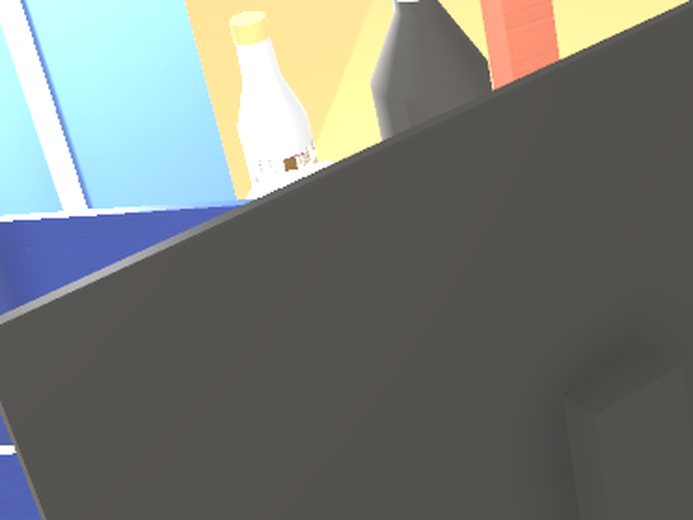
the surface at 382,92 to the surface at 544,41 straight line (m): 1.60
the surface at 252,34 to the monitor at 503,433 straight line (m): 0.68
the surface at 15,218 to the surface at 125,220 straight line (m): 0.09
